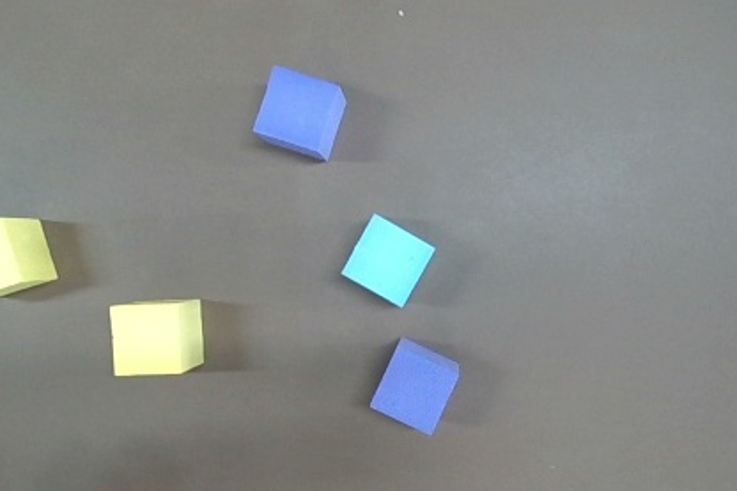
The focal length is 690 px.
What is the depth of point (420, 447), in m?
0.656
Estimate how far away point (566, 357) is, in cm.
64.8
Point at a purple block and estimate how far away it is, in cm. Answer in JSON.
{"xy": [418, 380], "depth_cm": 59.6}
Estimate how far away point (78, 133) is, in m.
0.650
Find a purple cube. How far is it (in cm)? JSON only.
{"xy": [302, 109], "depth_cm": 58.7}
